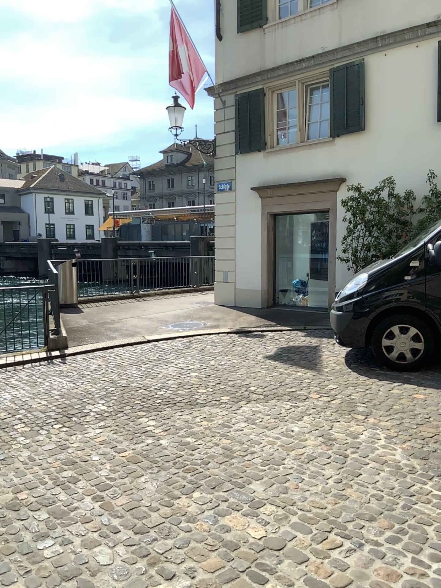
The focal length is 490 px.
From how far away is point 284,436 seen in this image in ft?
12.1

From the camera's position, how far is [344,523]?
2.51 m

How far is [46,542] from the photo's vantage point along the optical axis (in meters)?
2.46

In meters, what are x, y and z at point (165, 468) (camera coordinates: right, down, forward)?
(-0.37, 1.16, 3.22)

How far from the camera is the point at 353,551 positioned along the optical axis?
89.6 inches

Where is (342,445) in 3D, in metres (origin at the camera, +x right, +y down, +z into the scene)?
(0.86, 1.10, 3.49)

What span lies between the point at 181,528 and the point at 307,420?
1735 mm

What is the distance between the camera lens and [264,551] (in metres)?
2.31

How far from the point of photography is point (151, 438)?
373 cm

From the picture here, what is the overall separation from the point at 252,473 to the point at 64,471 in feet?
4.10

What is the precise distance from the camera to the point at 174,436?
376 cm

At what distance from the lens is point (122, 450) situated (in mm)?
3535

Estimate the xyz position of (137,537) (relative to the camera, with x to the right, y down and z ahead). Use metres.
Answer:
(-0.42, 1.23, 2.46)

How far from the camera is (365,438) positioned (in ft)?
11.8
